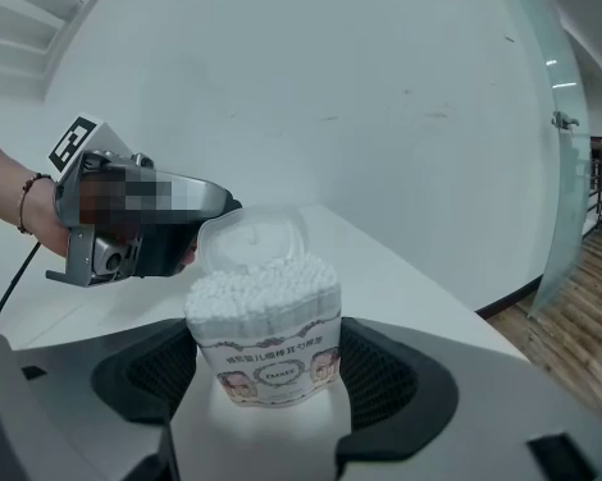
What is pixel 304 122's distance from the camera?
1.675 feet

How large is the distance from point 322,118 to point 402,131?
26.2 cm

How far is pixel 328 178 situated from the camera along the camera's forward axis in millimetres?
571

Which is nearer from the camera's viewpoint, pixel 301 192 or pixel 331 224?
pixel 331 224

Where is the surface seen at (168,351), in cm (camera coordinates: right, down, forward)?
(-4.8, 4.3, 5.8)

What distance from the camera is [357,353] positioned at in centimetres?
7.8

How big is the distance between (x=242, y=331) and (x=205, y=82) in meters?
0.69

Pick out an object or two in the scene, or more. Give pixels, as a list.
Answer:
- clear round cotton swab container (264, 330)
- translucent lid (254, 242)

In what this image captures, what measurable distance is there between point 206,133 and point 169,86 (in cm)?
22.6

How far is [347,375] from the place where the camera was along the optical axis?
3.35 inches

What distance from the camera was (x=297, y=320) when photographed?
0.07m

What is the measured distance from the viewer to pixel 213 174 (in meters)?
0.54

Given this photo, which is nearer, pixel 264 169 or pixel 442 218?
pixel 264 169

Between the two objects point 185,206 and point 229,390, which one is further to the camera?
point 185,206

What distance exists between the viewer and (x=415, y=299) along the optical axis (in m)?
0.17

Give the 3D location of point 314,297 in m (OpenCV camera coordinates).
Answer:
(0.005, 0.022, 0.073)

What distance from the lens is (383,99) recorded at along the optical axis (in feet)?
1.64

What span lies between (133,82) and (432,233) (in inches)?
47.50
